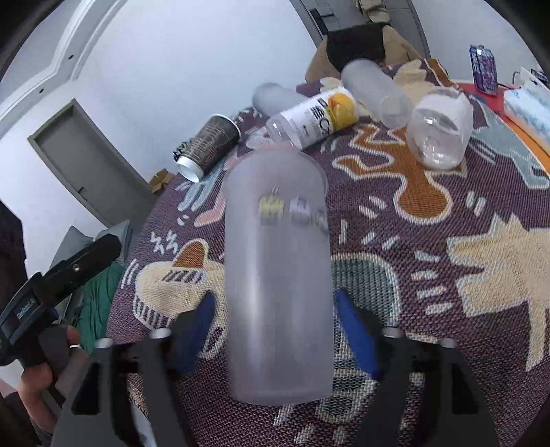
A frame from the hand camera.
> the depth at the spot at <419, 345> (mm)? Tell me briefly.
Maybe 65 millimetres.
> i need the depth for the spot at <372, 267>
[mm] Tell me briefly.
About 145 millimetres.
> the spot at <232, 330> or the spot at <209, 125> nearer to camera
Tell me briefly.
I'd say the spot at <232, 330>.
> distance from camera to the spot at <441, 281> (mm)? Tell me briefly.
Around 111 millimetres.
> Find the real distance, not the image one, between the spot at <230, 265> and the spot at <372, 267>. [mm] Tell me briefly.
roughly 103 millimetres
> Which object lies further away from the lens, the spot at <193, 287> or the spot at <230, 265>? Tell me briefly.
That's the spot at <193, 287>.
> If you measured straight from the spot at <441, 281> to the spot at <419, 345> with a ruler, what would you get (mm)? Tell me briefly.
Looks like 73 millimetres.
